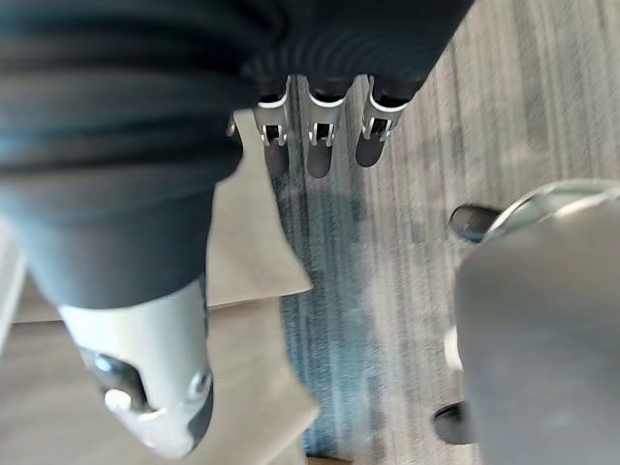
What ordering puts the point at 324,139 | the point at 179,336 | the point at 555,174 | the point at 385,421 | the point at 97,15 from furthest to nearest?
1. the point at 385,421
2. the point at 555,174
3. the point at 324,139
4. the point at 179,336
5. the point at 97,15

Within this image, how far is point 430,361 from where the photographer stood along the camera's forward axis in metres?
0.57

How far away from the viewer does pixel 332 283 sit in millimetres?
634

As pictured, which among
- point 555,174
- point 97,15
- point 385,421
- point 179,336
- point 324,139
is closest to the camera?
point 97,15

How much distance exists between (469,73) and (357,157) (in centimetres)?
53.2

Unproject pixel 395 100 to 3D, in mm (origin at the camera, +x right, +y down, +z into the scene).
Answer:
(39, -59, 121)

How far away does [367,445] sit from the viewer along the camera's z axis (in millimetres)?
605

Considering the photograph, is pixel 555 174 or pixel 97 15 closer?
pixel 97 15

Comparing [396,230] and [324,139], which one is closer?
[324,139]

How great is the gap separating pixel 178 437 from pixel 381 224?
563 mm

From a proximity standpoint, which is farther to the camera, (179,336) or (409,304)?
(409,304)

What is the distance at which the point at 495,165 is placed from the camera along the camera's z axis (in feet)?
1.71

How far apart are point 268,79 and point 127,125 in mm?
33

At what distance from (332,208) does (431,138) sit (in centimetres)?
23.4

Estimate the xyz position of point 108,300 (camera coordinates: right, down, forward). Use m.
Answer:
(-0.037, 0.011, 0.056)

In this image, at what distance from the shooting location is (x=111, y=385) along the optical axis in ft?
0.21

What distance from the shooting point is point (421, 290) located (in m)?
0.57

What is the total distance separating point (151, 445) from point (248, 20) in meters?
0.10

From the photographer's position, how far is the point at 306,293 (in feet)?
2.15

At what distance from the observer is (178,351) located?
66 millimetres

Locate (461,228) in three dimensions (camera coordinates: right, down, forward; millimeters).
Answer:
(291, -29, 533)

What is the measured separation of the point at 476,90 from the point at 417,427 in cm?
65.1

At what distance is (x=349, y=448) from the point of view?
0.62m
